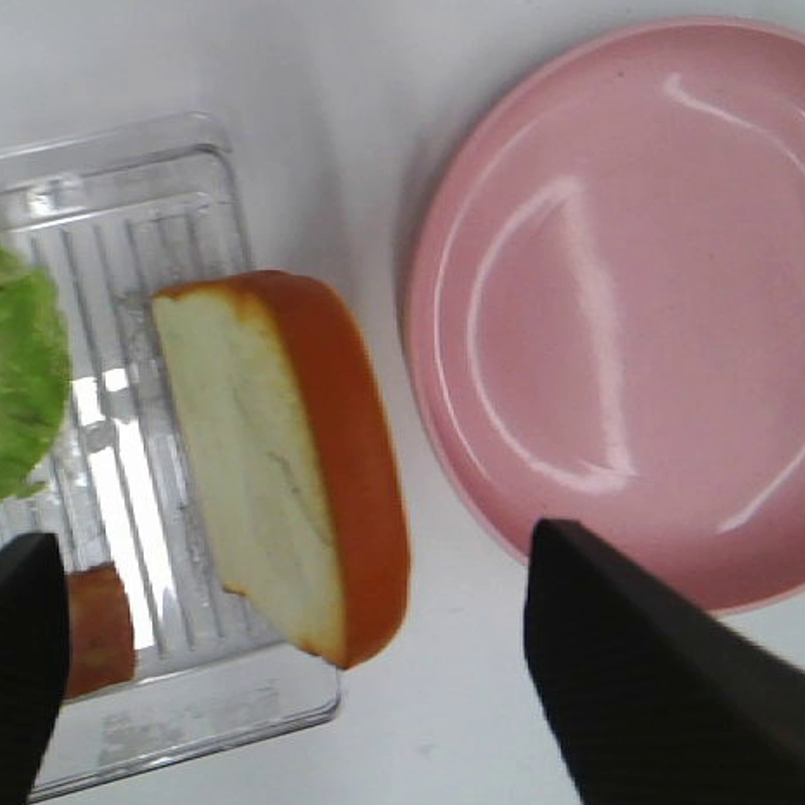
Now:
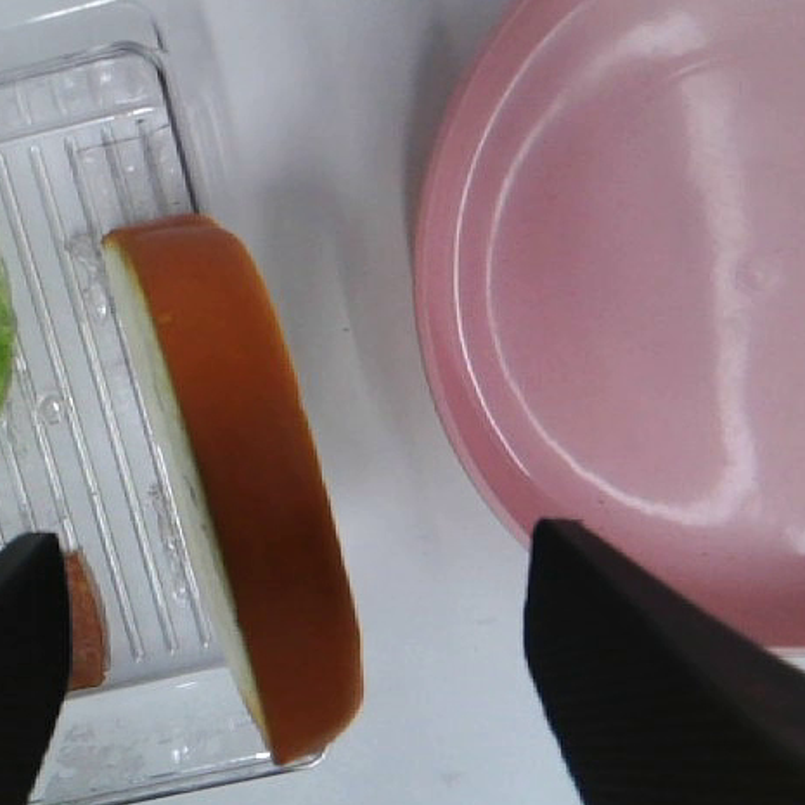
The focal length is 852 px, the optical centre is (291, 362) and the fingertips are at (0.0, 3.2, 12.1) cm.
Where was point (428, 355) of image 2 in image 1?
[417, 385]
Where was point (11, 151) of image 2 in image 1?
[76, 225]
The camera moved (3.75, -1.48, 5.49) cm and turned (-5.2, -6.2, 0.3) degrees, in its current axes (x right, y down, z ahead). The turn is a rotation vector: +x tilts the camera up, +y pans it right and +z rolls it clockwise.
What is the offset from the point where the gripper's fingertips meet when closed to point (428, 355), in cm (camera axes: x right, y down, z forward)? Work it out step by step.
Match in image 1: (417, 385)
Lens distortion: small
With the camera's turn undone = (417, 385) rotated by (5.2, 6.2, -0.3) degrees = (513, 306)
Parallax in x = 513 - 428 = 85 px
Pixels from centre = 513 - 291 = 222 px
Depth = (focal length * move right - pixels from centre * move ahead) / parallax = (852 * 3.75 - 222 * 5.49) / 85 = (3195 - 1218.78) / 85 = 1976.22 / 85 = 23.2 cm
Right of the camera = (x - centre x) * depth / focal length = (428 - 291) * 23.2 / 852 = 3.7 cm
Down from the camera = (y - centre y) * depth / focal length = (355 - 362) * 23.2 / 852 = -0.2 cm
From the fingertips = (right, down, depth) - fingertips = (3.7, -0.2, 23.2) - (0.0, 3.2, 12.1) = (3.7, -3.4, 11.1) cm
Would the fingertips close on that exact spot? no
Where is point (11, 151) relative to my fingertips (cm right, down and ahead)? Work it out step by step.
Match in image 1: (76, 225)
Lens distortion: small
With the camera's turn undone = (76, 225) rotated by (5.2, 6.2, -0.3) degrees = (168, 149)
Parallax in x = 168 - 11 = 157 px
Pixels from centre = 168 - 291 = -123 px
Depth = (focal length * move right - pixels from centre * move ahead) / parallax = (852 * 3.75 - (-123) * 5.49) / 157 = (3195 - (-675.27)) / 157 = 3870.27 / 157 = 24.7 cm
Right of the camera = (x - centre x) * depth / focal length = (11 - 291) * 24.7 / 852 = -8.1 cm
Down from the camera = (y - centre y) * depth / focal length = (151 - 362) * 24.7 / 852 = -6.1 cm
From the fingertips = (right, down, depth) - fingertips = (-8.1, -6.1, 24.7) - (0.0, 3.2, 12.1) = (-8.1, -9.3, 12.6) cm
Would the fingertips close on that exact spot? no
